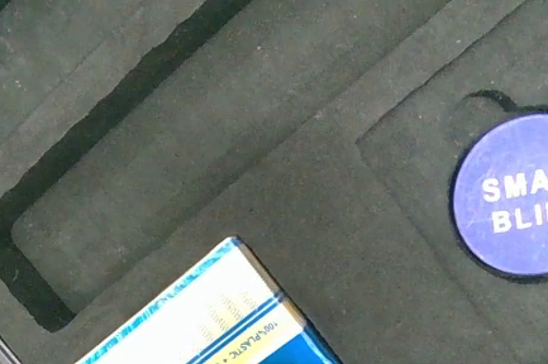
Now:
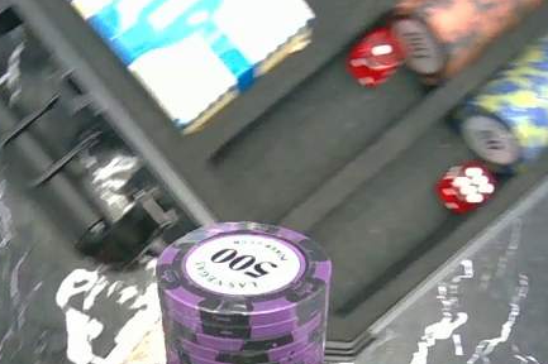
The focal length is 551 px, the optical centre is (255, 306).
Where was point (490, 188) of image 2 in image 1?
out of view
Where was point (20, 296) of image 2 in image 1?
out of view
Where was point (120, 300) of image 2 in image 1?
out of view
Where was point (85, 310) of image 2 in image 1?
out of view
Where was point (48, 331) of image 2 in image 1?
out of view
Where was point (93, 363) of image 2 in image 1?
out of view
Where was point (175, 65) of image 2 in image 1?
out of view
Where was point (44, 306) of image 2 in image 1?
out of view
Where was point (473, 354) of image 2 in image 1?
out of view
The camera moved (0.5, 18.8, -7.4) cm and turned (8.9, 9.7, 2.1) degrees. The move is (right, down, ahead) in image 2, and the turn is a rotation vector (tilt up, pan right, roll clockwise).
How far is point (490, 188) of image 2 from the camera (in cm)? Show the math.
Match in image 1: out of view, so can't triangulate
Depth by eye: about 24.9 cm
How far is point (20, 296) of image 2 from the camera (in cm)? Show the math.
Match in image 1: out of view, so can't triangulate
Depth by eye: about 28.5 cm
